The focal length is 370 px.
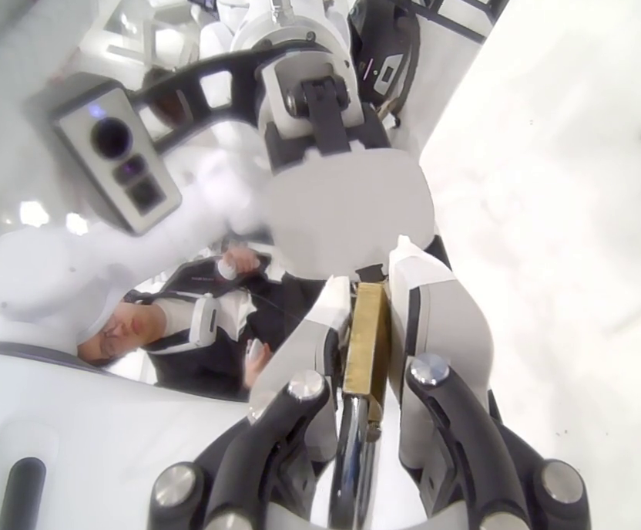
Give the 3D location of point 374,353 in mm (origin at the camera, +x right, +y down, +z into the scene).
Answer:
(14, 23, 94)

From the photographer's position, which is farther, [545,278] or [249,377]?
[249,377]

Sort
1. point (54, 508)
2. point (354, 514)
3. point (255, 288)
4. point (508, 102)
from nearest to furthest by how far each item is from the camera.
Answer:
point (354, 514) → point (54, 508) → point (508, 102) → point (255, 288)

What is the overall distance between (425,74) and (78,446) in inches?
79.63

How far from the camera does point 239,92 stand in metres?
0.231

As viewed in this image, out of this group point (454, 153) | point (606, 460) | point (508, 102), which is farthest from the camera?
point (454, 153)

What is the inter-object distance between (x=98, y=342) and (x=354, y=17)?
1.984 metres

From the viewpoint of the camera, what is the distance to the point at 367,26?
2000 mm

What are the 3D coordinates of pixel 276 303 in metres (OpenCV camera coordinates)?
(-0.147, 0.133, 1.276)

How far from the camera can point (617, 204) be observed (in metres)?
0.257

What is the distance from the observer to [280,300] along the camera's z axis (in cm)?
127.9

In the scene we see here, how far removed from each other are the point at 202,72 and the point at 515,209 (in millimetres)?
311

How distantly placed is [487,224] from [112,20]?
553.3cm

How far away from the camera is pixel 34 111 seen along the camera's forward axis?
162mm

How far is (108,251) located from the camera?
18.65 inches

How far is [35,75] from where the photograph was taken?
4.002m

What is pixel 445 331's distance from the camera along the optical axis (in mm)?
82

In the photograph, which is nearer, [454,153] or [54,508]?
[54,508]

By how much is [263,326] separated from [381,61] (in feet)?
5.260

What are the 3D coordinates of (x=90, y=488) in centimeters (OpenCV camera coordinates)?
(-18.1, 17.6, 29.8)

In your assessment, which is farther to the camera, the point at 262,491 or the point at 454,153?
the point at 454,153

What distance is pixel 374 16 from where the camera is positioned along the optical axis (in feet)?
6.451

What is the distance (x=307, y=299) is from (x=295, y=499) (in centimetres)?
116.2
